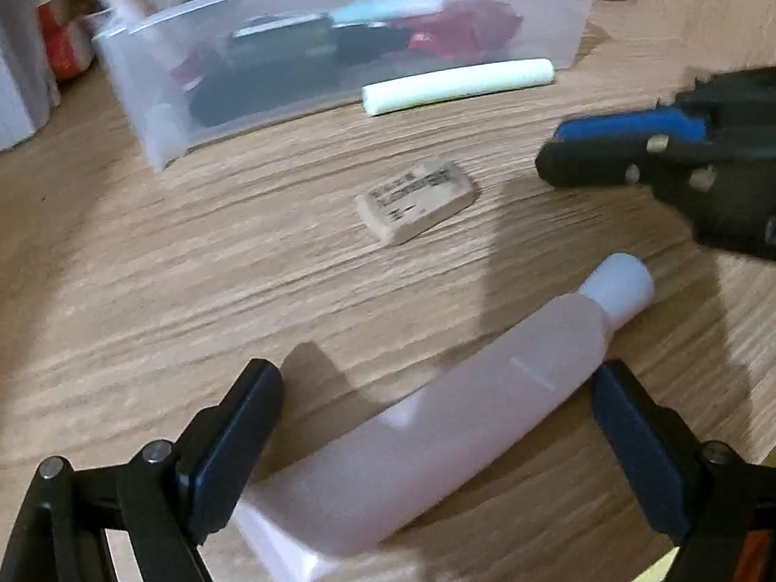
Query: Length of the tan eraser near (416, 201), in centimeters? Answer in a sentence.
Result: Judging from the image, the tan eraser near (416, 201) is about 4.4 centimeters long.
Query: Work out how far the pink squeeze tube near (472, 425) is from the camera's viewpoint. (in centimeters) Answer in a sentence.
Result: The distance between the lens and the pink squeeze tube near (472, 425) is 10.4 centimeters.
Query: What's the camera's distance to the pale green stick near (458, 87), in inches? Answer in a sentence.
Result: The camera sees the pale green stick near (458, 87) at a depth of 8.1 inches.
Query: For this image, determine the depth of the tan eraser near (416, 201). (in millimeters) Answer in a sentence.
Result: The range from the camera to the tan eraser near (416, 201) is 154 millimeters.
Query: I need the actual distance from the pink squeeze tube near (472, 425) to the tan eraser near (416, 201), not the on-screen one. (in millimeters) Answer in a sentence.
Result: The Euclidean distance from the pink squeeze tube near (472, 425) to the tan eraser near (416, 201) measures 83 millimeters.
